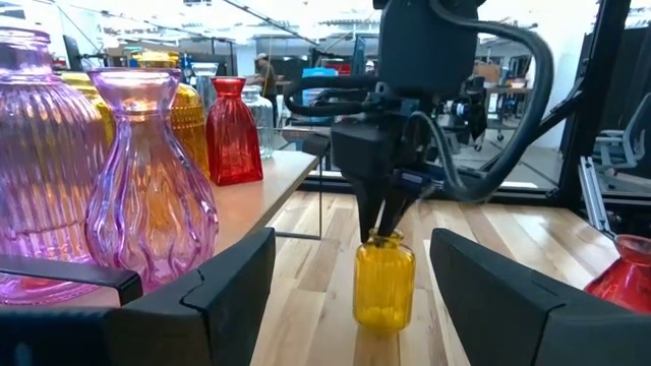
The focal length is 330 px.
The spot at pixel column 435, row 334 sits 34 cm from the camera.
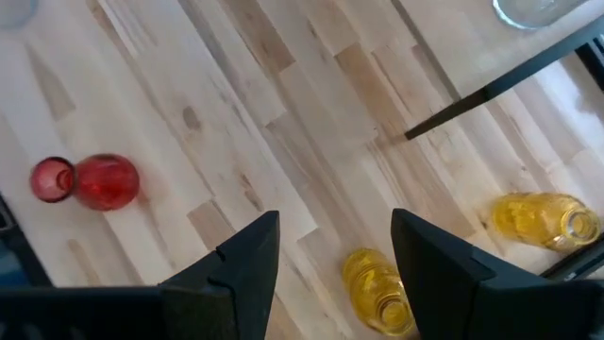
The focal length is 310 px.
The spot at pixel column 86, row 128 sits 39 cm from the camera.
